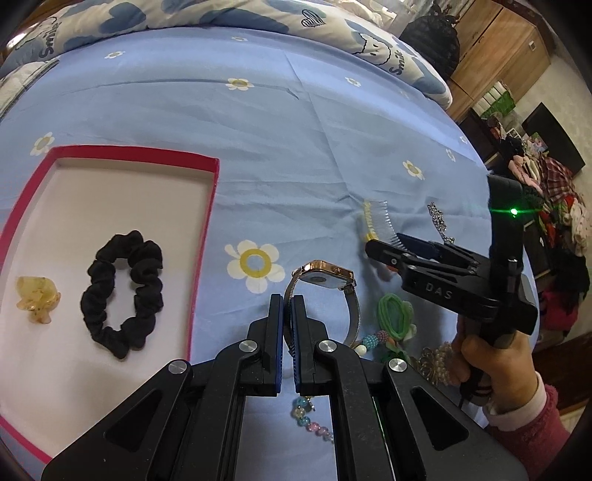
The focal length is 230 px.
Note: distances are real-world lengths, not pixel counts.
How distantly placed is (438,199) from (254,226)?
1.130ft

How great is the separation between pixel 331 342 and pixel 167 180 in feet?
0.646

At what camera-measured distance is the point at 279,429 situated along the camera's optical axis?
0.124 m

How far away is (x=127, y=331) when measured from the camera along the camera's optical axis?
0.113 m

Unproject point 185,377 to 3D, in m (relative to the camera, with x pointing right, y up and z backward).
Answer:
(-0.034, -0.045, -0.062)

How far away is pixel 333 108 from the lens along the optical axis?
34.6 cm

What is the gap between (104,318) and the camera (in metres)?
0.107

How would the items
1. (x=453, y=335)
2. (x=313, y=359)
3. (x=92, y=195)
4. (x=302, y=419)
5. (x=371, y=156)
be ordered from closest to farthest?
(x=313, y=359)
(x=302, y=419)
(x=92, y=195)
(x=453, y=335)
(x=371, y=156)

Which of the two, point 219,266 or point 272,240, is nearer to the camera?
point 219,266

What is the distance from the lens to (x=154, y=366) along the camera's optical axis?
120mm

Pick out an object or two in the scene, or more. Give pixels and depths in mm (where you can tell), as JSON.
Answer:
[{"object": "red-rimmed tray", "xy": [205, 236]}, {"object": "rose-gold watch", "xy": [326, 276], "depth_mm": 135}, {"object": "black scrunchie", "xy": [122, 289], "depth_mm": 136}, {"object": "bead bracelet", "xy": [306, 421]}]

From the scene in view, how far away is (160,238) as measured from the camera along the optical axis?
165mm

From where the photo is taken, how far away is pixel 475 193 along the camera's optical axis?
1.472 ft

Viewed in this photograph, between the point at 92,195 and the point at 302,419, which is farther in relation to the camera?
the point at 92,195

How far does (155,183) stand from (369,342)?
242 millimetres

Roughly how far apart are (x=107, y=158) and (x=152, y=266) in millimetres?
139

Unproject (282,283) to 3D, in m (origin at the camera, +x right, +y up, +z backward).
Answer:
(-0.003, -0.033, -0.182)

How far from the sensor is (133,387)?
10.6cm
